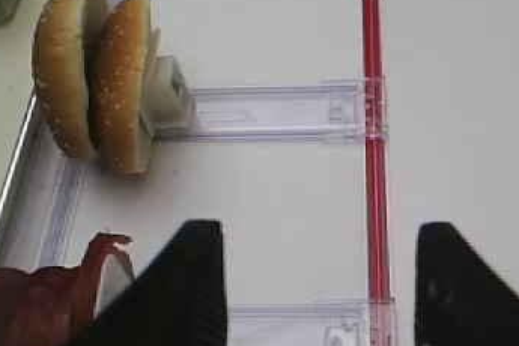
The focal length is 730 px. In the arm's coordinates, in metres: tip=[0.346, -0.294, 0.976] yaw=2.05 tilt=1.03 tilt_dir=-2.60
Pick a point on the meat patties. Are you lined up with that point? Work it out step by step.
Meat patties: pixel (24, 325)
Where the gripper would land if lowered straight down: below the image
Gap right in the image: about -0.119 m
Gap up in the image: about 0.035 m
Image right, in the arm's axes = (cos(yaw), sin(yaw)) = (cos(2.05), sin(2.05)) = (-0.461, 0.887)
Image up, in the arm's axes = (-sin(yaw), cos(yaw)) = (-0.887, -0.461)
Move = gap right * image right + gap up * image up = -0.119 * (-0.461, 0.887) + 0.035 * (-0.887, -0.461) = (0.024, -0.122) m
New position = tip + move = (0.346, -0.294) + (0.024, -0.122) = (0.370, -0.416) m
Length of the move = sqrt(0.024^2 + (-0.122)^2) = 0.124 m
Lined up (within 0.02 m)? 0.124 >= 0.02, so no
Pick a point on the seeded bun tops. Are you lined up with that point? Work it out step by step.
Seeded bun tops: pixel (95, 97)
Where the gripper would land if lowered straight down: below the image
Gap right in the image: about -0.118 m
Gap up in the image: about 0.142 m
Image right, in the arm's axes = (cos(yaw), sin(yaw)) = (cos(2.05), sin(2.05)) = (-0.461, 0.887)
Image up, in the arm's axes = (-sin(yaw), cos(yaw)) = (-0.887, -0.461)
Move = gap right * image right + gap up * image up = -0.118 * (-0.461, 0.887) + 0.142 * (-0.887, -0.461) = (-0.072, -0.170) m
New position = tip + move = (0.346, -0.294) + (-0.072, -0.170) = (0.274, -0.464) m
Length of the move = sqrt((-0.072)^2 + (-0.170)^2) = 0.185 m
Lined up (within 0.02 m)? 0.185 >= 0.02, so no
